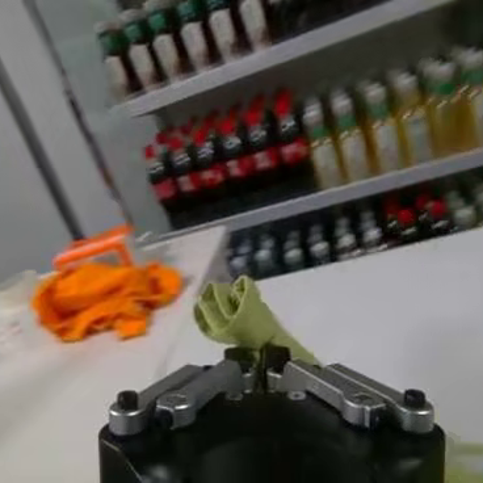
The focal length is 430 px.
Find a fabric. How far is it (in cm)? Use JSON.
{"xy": [96, 297], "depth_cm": 69.9}
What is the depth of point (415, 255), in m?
0.550
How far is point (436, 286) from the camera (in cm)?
48.0
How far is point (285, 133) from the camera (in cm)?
104.0
